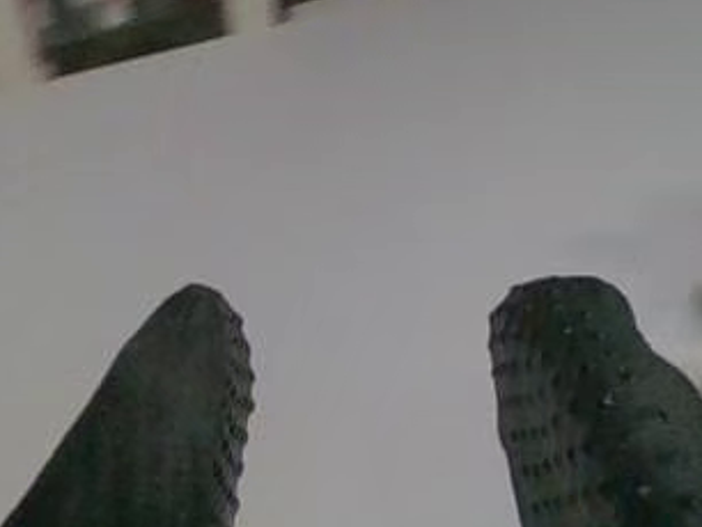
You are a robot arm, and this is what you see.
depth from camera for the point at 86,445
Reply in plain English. Its depth is about 72 millimeters.
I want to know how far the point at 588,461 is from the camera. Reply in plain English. Roughly 75 millimeters.
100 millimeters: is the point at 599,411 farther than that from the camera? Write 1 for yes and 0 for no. 0
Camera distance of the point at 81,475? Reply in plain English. 69 millimeters or so.
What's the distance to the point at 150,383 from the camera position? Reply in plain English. Looks like 78 millimeters.
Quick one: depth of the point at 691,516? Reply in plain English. It's 65 millimeters away.
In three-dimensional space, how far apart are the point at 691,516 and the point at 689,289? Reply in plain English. Estimated: 297 millimeters.
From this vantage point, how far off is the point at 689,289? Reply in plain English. About 345 millimeters from the camera.
